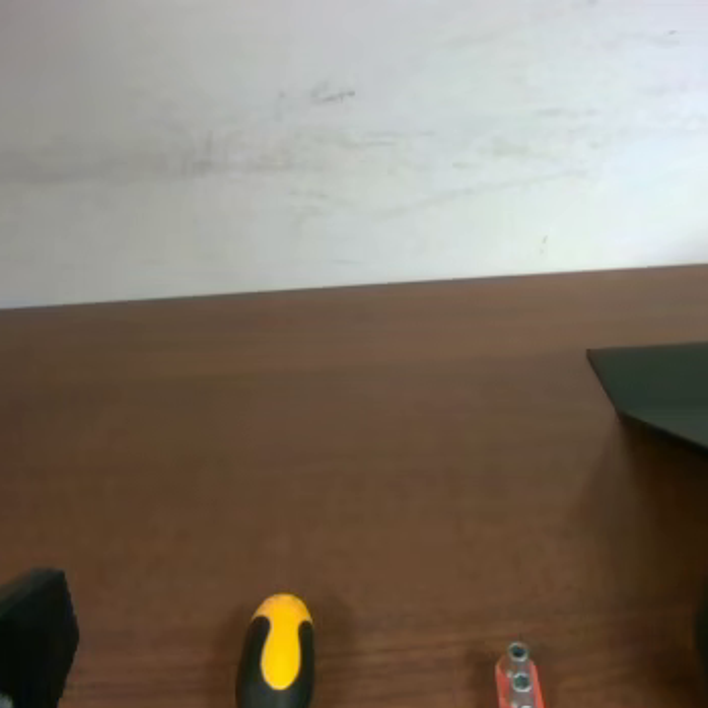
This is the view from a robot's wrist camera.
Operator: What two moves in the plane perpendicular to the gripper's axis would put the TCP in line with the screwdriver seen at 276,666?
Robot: 0.041 m left and 0.136 m down
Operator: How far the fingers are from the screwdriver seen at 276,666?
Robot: 0.173 m
